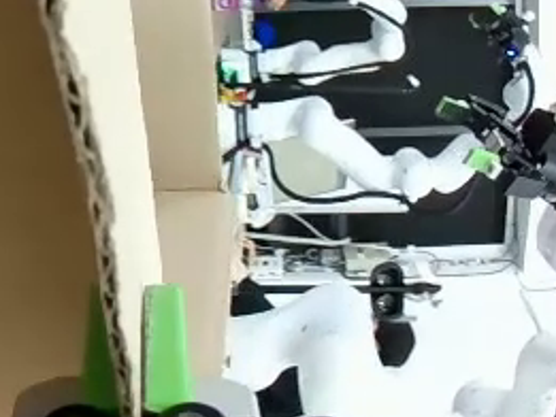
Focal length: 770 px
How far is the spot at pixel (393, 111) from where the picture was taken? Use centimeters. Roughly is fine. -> 509 centimeters
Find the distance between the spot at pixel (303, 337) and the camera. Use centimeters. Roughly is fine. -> 112 centimeters
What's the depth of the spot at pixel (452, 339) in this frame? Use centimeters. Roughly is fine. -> 488 centimeters
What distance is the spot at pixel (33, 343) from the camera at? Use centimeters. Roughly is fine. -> 23 centimeters
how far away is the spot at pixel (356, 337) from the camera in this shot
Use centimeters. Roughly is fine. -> 111 centimeters
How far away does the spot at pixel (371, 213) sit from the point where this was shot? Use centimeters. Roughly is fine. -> 569 centimeters
